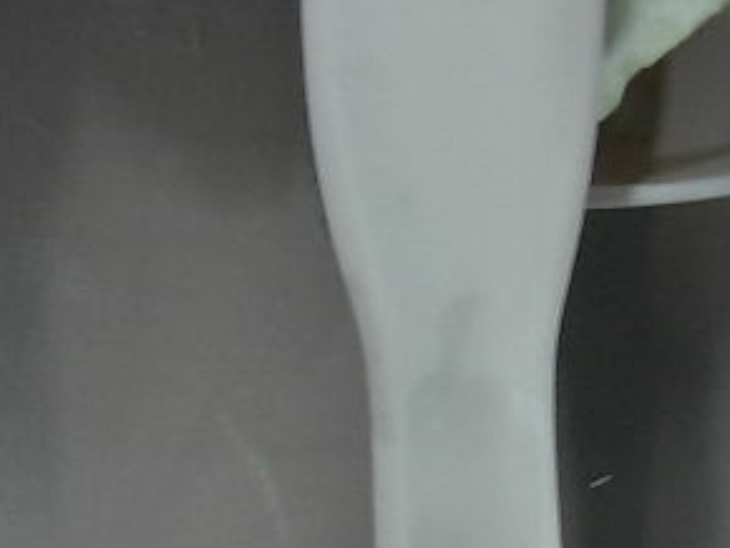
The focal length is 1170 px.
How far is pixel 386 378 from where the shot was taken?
139 mm

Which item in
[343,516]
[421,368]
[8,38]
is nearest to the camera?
[421,368]

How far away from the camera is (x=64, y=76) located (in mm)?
215

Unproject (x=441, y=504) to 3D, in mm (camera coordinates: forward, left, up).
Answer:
(136, -9, -27)

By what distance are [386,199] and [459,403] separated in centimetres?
2.6

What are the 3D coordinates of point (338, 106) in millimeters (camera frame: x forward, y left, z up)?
(140, 3, 20)

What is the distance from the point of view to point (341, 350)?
233mm

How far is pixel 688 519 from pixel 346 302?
0.09m

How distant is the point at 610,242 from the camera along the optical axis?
0.790ft

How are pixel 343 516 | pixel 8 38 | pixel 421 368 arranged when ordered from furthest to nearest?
pixel 343 516
pixel 8 38
pixel 421 368

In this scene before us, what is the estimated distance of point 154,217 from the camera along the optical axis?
22.2 centimetres

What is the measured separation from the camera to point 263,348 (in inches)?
9.04

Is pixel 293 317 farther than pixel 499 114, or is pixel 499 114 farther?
pixel 293 317

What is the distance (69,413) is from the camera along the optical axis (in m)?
0.22

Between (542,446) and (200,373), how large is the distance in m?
0.10

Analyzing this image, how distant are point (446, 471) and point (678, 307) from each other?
0.12 meters

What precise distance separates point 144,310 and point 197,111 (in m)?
0.04

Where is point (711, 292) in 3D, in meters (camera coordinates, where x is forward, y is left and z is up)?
(0.247, -0.073, -0.004)

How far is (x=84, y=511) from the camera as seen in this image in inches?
8.89

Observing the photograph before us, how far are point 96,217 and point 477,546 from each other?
0.11 metres

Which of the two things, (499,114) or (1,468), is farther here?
(1,468)

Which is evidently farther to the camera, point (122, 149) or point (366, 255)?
point (122, 149)

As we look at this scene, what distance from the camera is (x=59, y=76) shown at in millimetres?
215
